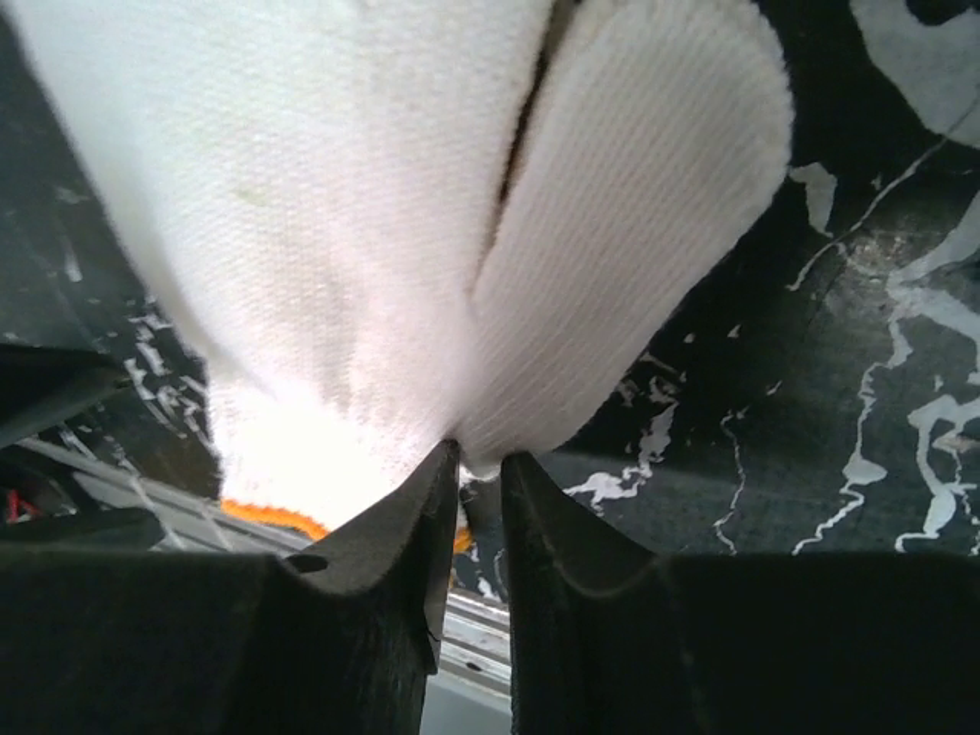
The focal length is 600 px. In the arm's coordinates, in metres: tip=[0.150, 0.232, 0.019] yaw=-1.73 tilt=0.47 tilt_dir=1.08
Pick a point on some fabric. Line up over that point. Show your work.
Fabric: at (297, 161)
Where the gripper would land: (481, 453)
Error right in the picture ≈ -0.032 m
Error up in the picture ≈ 0.071 m
Picture right, in the arm's axes = (cos(yaw), sin(yaw)) = (cos(-1.73), sin(-1.73)) = (-0.159, -0.987)
Picture up, in the arm's axes = (-sin(yaw), cos(yaw)) = (0.987, -0.159)
Move = error right × picture right + error up × picture up = -0.032 × (-0.159, -0.987) + 0.071 × (0.987, -0.159) = (0.075, 0.020) m
New position = tip + move = (0.150, 0.232) + (0.075, 0.020) = (0.225, 0.252) m
Distance to move = √(0.075² + 0.020²) = 0.078 m
Lined up to begin with (within 0.02 m)? 0.078 ≥ 0.02, so no
